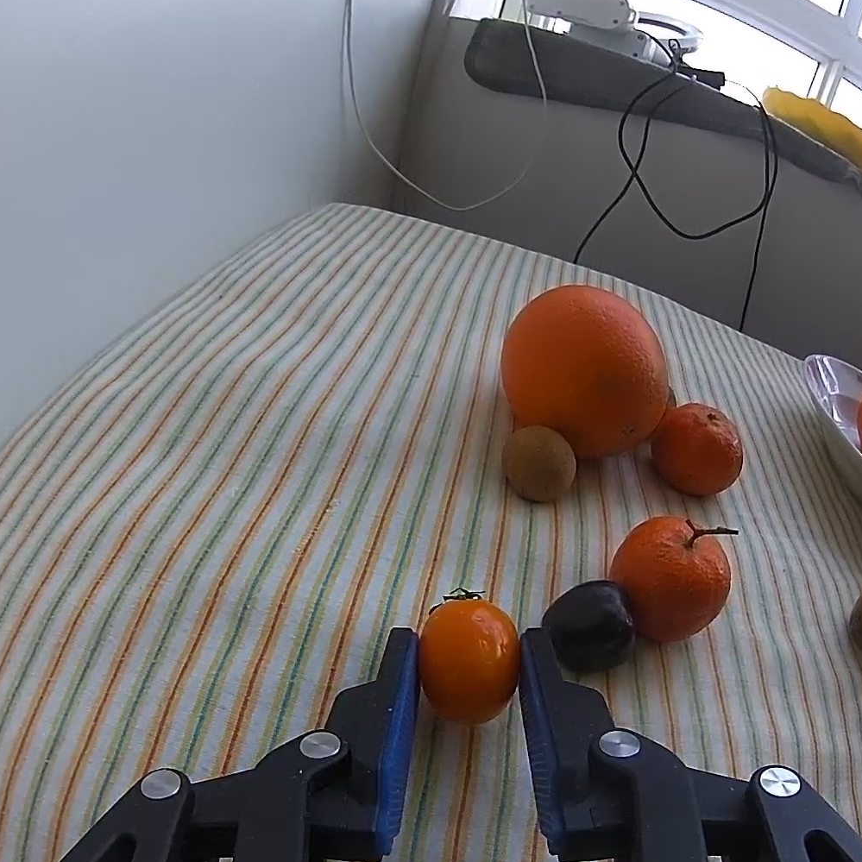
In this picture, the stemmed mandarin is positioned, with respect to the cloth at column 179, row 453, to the right.
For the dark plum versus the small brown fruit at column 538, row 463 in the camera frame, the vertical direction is down.
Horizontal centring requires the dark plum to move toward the left.
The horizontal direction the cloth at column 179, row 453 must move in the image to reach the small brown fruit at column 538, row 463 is right.
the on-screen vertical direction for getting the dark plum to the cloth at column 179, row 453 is up
